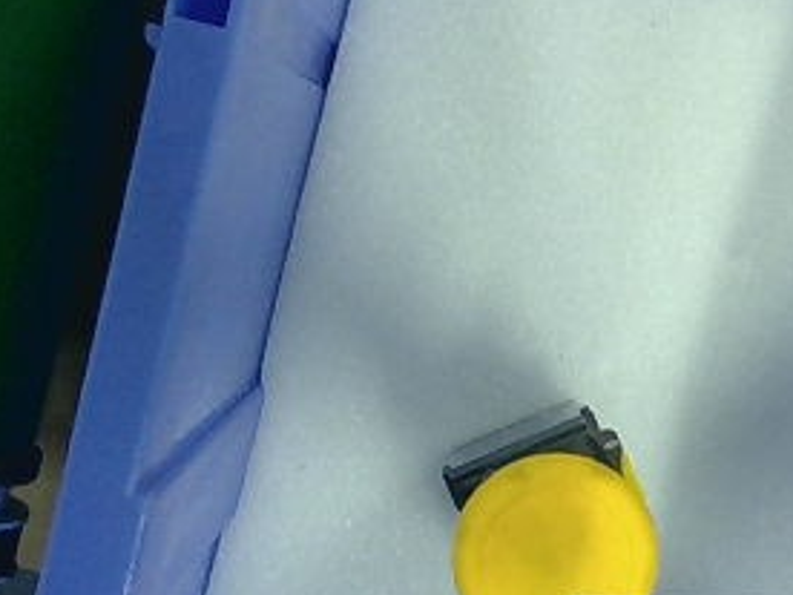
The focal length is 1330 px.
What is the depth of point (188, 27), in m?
0.205
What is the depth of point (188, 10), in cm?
20.5
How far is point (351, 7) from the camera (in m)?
0.311
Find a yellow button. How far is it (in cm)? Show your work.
Position in the image: (555, 527)
Edges: (458, 591), (643, 498)
Apparent span = √((643 - 458)² + (591 - 498)²) = 207 px
Actual span ≈ 4.2 cm
Depth = focal length × actual span / apparent span = 1330 × 4.2 / 207 = 27.0 cm
